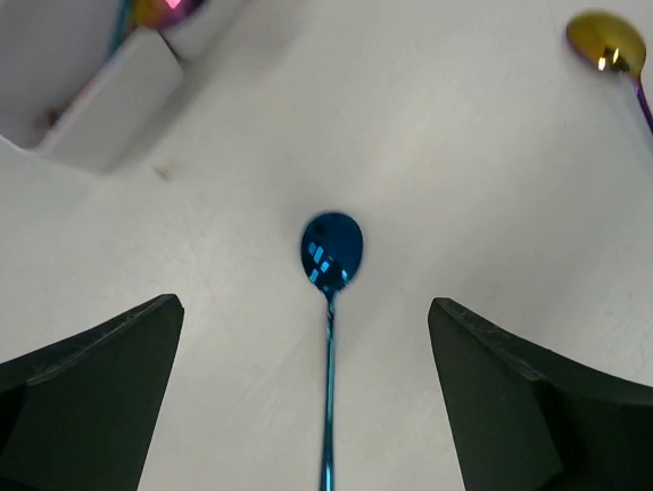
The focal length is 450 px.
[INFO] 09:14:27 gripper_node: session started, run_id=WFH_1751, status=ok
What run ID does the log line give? WFH_1751
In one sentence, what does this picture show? It shows a robot gripper's view of shiny coloured spoons on a pale surface, with part of a white container in the corner.
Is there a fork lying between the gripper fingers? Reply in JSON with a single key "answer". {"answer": "no"}
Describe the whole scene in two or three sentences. A shiny blue spoon lies on a pale surface between two dark gripper fingers. A gold spoon with a purplish handle is partly in view at the upper right. At the upper left is part of a white container with shiny, colourful items in it.
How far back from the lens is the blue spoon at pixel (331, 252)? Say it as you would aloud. Eleven inches.
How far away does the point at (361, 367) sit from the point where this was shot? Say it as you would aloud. Eleven inches.
